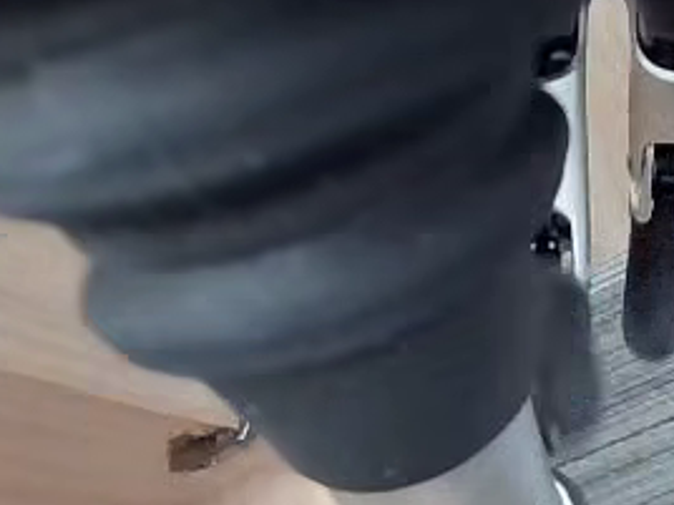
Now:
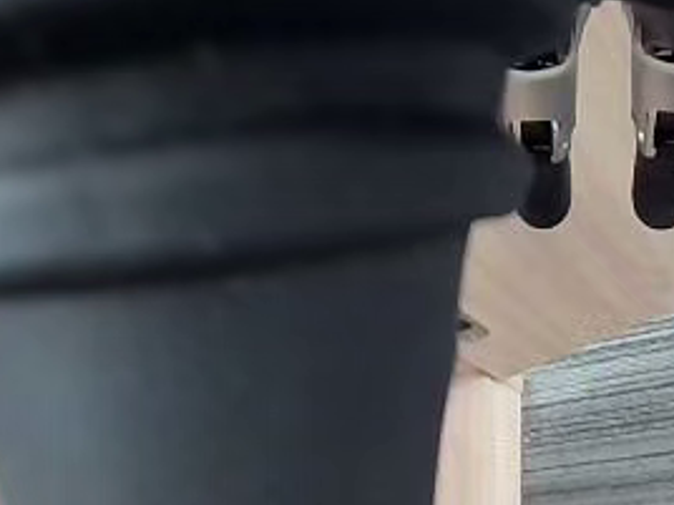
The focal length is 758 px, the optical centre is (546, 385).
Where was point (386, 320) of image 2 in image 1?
on the gripper
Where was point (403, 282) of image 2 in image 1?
on the gripper
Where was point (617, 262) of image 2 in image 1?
hidden
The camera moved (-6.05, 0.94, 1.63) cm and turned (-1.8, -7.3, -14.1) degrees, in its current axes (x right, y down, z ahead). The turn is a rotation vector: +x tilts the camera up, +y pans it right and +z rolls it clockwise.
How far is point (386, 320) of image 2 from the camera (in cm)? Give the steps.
Same point in image 1: it moves with the camera, so can't triangulate
Depth ~ 6.1 cm
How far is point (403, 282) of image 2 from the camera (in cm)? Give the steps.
Same point in image 1: it moves with the camera, so can't triangulate
Depth ~ 6.1 cm
